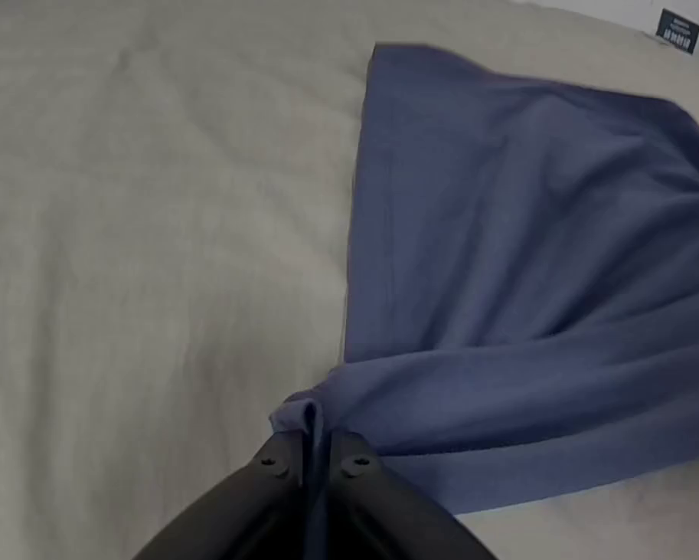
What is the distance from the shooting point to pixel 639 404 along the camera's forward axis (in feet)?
0.49

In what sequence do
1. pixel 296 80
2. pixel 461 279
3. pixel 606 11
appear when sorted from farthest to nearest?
1. pixel 606 11
2. pixel 296 80
3. pixel 461 279

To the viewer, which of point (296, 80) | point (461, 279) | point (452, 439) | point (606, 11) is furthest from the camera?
point (606, 11)

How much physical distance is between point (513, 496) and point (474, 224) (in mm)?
121

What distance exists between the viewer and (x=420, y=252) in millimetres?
187

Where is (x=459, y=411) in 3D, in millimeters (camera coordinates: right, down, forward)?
(37, 44, 140)

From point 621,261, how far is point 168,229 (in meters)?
0.22

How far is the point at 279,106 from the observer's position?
24.8 centimetres

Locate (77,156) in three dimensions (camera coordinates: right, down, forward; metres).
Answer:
(-0.141, -0.063, 0.190)

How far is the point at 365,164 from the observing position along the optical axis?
0.717 ft

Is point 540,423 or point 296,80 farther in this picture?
point 296,80

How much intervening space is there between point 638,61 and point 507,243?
26.68 inches

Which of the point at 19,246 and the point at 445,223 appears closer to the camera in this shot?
the point at 19,246

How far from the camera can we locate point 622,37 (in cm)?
75.1

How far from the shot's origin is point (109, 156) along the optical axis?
194mm

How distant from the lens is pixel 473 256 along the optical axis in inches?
7.37

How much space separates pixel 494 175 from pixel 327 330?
134 mm

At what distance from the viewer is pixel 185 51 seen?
0.976 ft

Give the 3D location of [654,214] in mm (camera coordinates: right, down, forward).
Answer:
(176, -34, 210)

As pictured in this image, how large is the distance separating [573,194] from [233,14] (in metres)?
0.37

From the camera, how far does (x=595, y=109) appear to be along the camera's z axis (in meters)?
0.32

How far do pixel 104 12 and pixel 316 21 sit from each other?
245mm

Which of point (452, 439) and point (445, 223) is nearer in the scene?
point (452, 439)
